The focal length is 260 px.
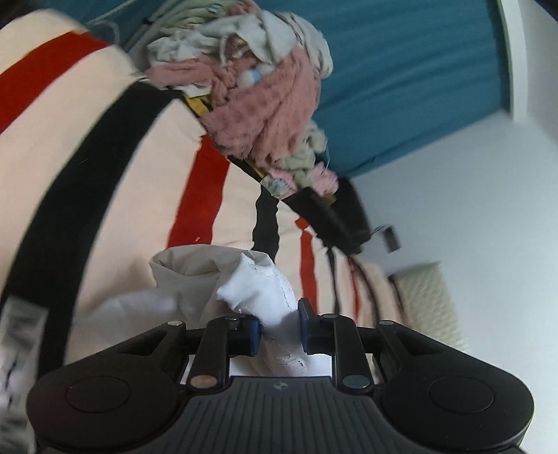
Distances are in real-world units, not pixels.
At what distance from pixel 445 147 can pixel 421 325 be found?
151.3cm

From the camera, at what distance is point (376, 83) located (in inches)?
58.37

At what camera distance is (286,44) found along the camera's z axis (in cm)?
87.7

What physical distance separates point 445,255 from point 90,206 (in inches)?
72.36

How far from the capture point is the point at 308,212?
4.354 ft

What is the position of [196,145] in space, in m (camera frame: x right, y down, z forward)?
(-0.179, -0.210, 0.508)

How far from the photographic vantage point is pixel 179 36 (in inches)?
31.72

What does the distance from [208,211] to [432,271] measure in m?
1.445

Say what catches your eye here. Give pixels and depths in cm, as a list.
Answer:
- black bag (335,217): 143.2 cm

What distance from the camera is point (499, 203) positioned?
1373 millimetres

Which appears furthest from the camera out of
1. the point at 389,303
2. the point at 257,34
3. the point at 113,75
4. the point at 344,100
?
the point at 344,100

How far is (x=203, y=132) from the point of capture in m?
0.551

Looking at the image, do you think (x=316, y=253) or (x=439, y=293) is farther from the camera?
(x=439, y=293)

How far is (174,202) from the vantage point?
0.412 metres

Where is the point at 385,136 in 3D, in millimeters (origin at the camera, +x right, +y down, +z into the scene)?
(845, -883, 1890)

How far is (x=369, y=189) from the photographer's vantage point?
2.119 metres

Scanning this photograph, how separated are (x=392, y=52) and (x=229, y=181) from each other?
1.564 metres

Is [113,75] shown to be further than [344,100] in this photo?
No
